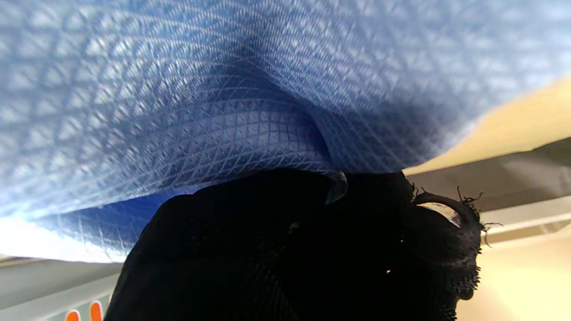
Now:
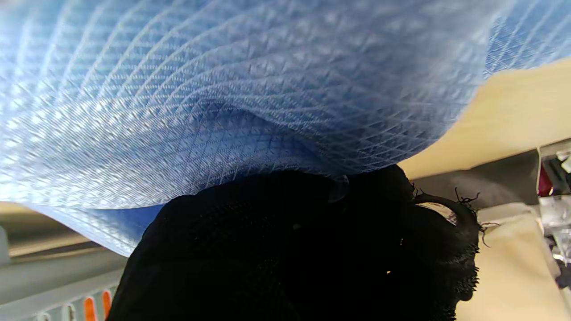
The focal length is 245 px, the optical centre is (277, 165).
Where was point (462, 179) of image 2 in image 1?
[520, 164]
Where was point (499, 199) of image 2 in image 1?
[569, 188]
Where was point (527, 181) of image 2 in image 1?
out of view
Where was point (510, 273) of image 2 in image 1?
out of view
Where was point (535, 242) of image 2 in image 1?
out of view
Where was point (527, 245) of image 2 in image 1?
out of view
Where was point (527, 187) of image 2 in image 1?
out of view
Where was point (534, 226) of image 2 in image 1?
out of view
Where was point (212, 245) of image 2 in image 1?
on the gripper
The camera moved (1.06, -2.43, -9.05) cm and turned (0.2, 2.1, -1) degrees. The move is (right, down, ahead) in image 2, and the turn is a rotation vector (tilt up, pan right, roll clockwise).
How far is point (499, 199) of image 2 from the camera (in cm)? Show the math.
Same point in image 1: (569, 188)
Lens distortion: too large to triangulate
Estimated depth ≈ 50.2 cm
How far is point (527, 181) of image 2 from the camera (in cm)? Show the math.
Same point in image 1: out of view, so can't triangulate
Estimated depth ≈ 48.9 cm
